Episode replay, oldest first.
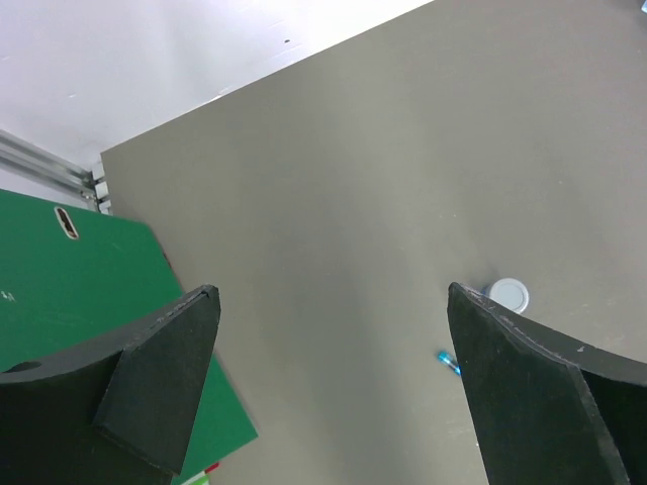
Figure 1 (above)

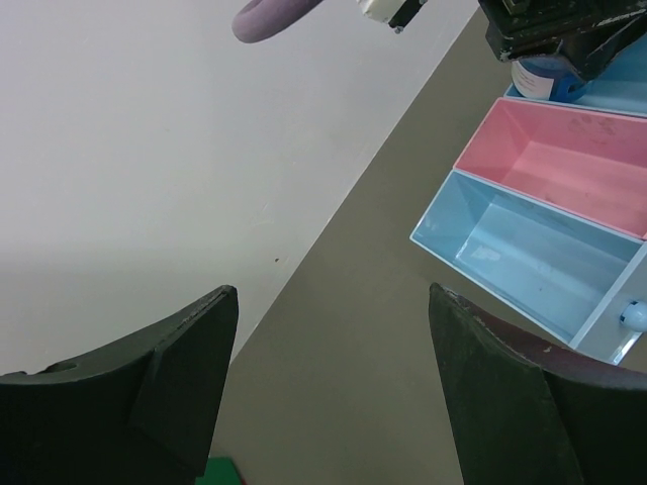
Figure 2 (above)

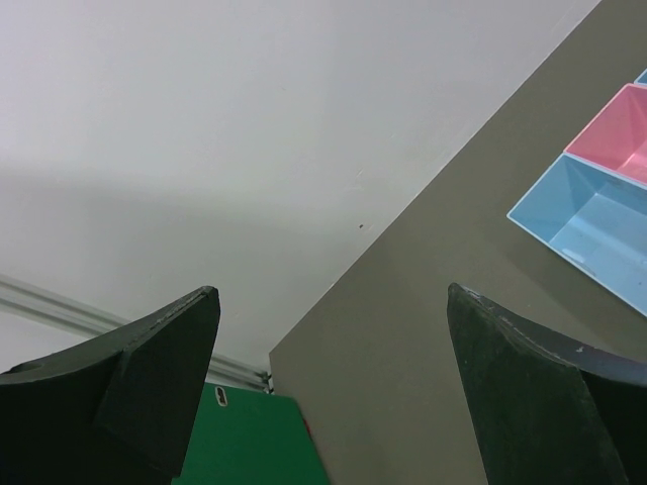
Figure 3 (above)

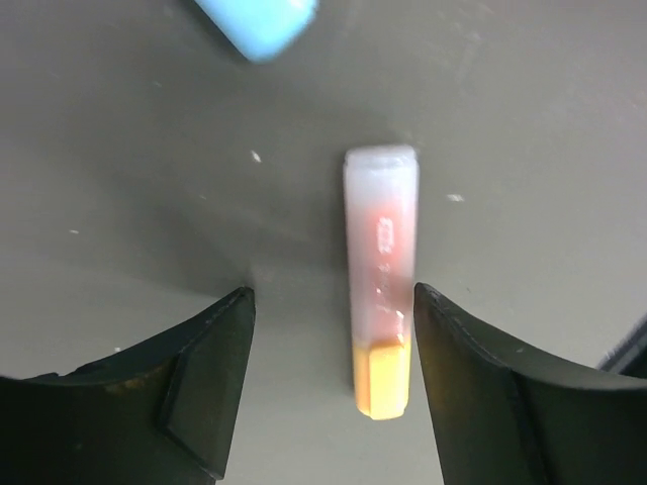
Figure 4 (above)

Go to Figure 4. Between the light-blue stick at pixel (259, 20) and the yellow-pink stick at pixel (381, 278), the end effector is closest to the yellow-pink stick.
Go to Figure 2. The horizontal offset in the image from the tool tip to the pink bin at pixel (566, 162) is 21.2 centimetres to the right.
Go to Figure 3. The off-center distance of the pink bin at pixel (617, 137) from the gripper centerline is 26.4 centimetres to the right.
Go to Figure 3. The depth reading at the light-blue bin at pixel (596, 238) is 36.4 centimetres.
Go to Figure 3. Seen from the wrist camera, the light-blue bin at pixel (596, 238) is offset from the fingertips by 24.7 centimetres to the right.
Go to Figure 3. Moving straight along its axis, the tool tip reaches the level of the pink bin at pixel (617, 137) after 22.8 centimetres.
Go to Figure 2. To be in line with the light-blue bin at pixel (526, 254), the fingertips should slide 17.2 centimetres to the right.
